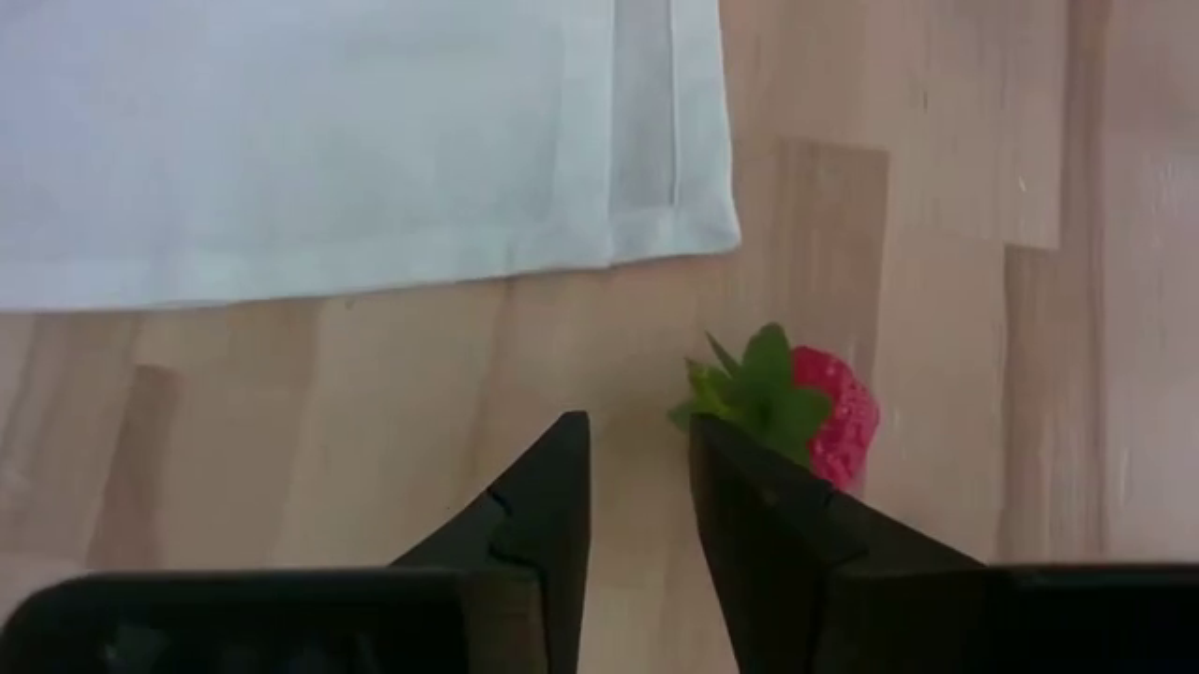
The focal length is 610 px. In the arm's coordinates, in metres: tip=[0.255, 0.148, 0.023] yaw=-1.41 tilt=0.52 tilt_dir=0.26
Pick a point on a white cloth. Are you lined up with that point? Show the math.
White cloth: pixel (338, 139)
Going straight down, the gripper lands at: (649, 438)
Gap right in the image ≈ -0.077 m
Gap up in the image ≈ 0.073 m
Image right, in the arm's axes = (cos(yaw), sin(yaw)) = (cos(-1.41), sin(-1.41)) = (0.160, -0.987)
Image up, in the arm's axes = (-sin(yaw), cos(yaw)) = (0.987, 0.160)
Move = gap right × image right + gap up × image up = -0.077 × (0.160, -0.987) + 0.073 × (0.987, 0.160) = (0.060, 0.088) m
Goal = tip + move = (0.255, 0.148) + (0.060, 0.088) = (0.315, 0.236) m
Length of the move = √(0.060² + 0.088²) = 0.107 m
Lined up (within 0.02 m)? 0.107 ≥ 0.02, so no
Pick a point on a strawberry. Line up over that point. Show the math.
Strawberry: pixel (821, 416)
Going straight down, the gripper lands at: (649, 438)
Gap right in the image ≈ 0.038 m
Gap up in the image ≈ 0.005 m
Image right, in the arm's axes = (cos(yaw), sin(yaw)) = (cos(-1.41), sin(-1.41)) = (0.160, -0.987)
Image up, in the arm's axes = (-sin(yaw), cos(yaw)) = (0.987, 0.160)
Move = gap right × image right + gap up × image up = 0.038 × (0.160, -0.987) + 0.005 × (0.987, 0.160) = (0.011, -0.037) m
Goal = tip + move = (0.255, 0.148) + (0.011, -0.037) = (0.266, 0.111) m
Length of the move = √(0.011² + (-0.037)²) = 0.039 m
Lined up already (within 0.02 m)? 0.039 ≥ 0.02, so no
